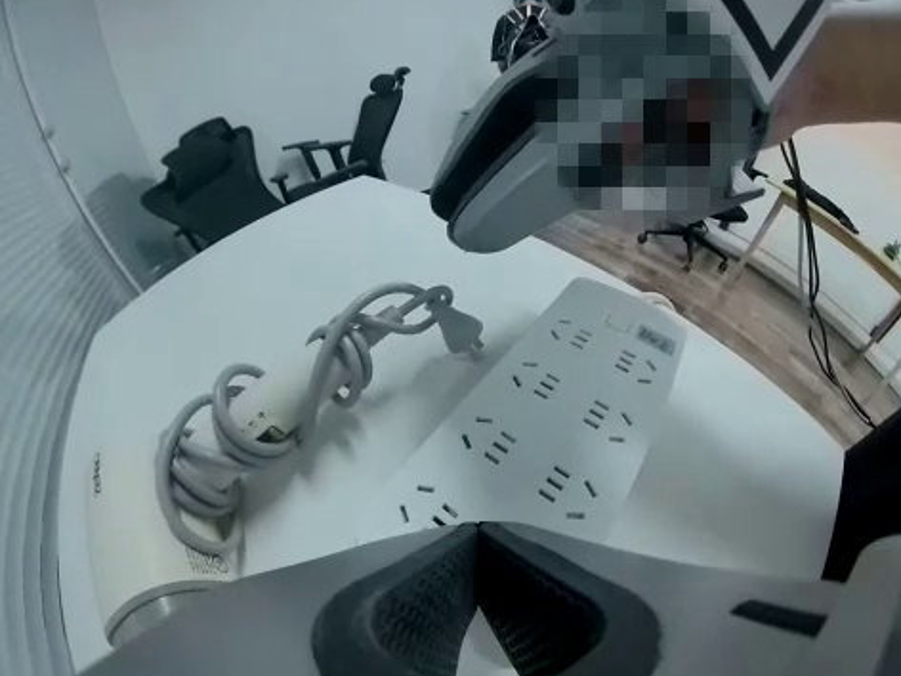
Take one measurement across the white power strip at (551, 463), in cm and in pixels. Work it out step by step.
True size ≈ 8.8 cm
Edge pixels: (473, 391), (611, 518)
Apparent size = √((611 - 473)² + (518 - 391)²) = 188 px
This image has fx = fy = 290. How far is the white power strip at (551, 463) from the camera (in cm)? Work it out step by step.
Depth = focal length · true size / apparent size = 290 · 8.8 / 188 = 13.6 cm
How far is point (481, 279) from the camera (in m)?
0.27
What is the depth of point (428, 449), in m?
0.13
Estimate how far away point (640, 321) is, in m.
0.17
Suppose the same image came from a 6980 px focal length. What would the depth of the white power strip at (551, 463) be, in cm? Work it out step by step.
Depth = focal length · true size / apparent size = 6980 · 8.8 / 188 = 326.7 cm
